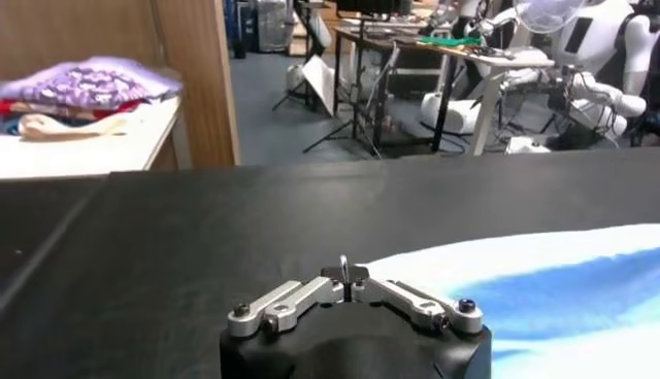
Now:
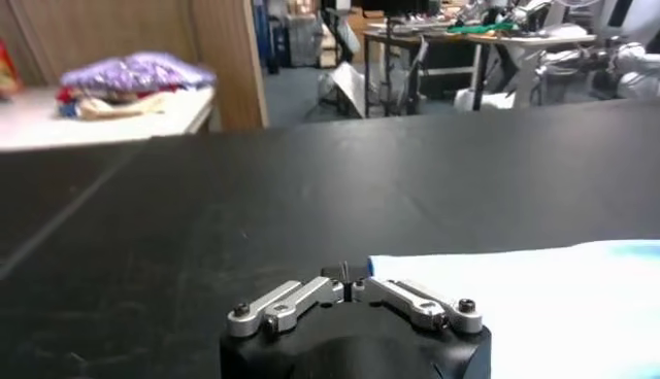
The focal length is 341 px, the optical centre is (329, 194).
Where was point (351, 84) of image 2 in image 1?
[320, 80]
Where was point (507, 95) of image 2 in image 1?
[473, 105]
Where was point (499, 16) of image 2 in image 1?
[468, 27]
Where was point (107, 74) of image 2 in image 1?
[57, 88]
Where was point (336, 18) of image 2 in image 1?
[308, 10]
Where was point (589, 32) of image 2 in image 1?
[549, 57]
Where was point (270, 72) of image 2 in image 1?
[237, 57]
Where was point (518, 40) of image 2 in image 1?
[485, 60]
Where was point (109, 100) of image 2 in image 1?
[59, 117]
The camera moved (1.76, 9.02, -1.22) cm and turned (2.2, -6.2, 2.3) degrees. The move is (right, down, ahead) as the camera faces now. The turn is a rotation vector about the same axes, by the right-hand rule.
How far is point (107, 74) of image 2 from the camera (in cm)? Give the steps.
Same point in image 1: (57, 88)
Lens distortion: small
With the camera's turn undone = (57, 88) rotated by (-2.2, 6.2, -2.3) degrees = (112, 119)
Shift in y = 119 - 74 = 45 px
Pixels from centre = 119 - 194 = -75 px
Depth = (focal length · move down - pixels from centre · move ahead) / shift = (341 · 9.02 - (-75) · (-1.22)) / 45 = (3075.82 - 91.5) / 45 = 2984.32 / 45 = 66.3 cm
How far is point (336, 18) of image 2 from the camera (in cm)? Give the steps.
Same point in image 1: (308, 10)
Lens distortion: small
With the camera's turn undone = (308, 10) rotated by (-2.2, 6.2, -2.3) degrees = (338, 27)
Shift in y = 27 - 18 = 9 px, too small to triangulate
Depth ≈ 323.6 cm
